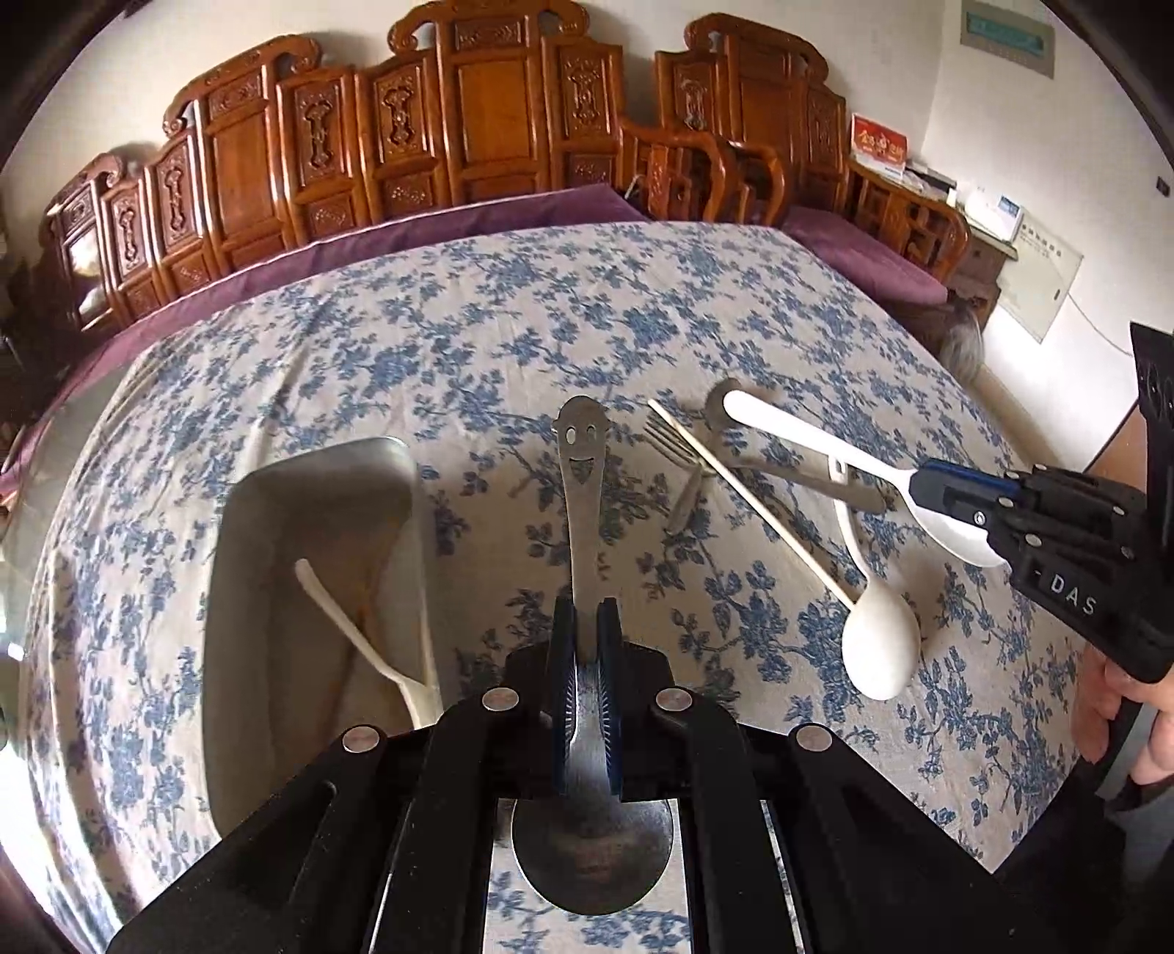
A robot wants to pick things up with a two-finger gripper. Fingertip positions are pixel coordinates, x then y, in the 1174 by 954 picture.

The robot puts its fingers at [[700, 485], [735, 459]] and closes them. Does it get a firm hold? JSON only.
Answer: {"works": true}

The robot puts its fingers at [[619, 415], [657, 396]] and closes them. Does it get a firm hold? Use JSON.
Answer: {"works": false, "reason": "slips"}

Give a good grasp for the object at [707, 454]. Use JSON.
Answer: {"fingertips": [[710, 503], [767, 484]]}

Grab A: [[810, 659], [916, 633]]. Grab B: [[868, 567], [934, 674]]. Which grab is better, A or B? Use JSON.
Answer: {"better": "A", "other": "slips"}

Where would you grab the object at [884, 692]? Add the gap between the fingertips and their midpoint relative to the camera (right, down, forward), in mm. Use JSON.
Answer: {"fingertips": [[842, 569], [903, 702]], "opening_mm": 89, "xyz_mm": [162, 76, 209]}

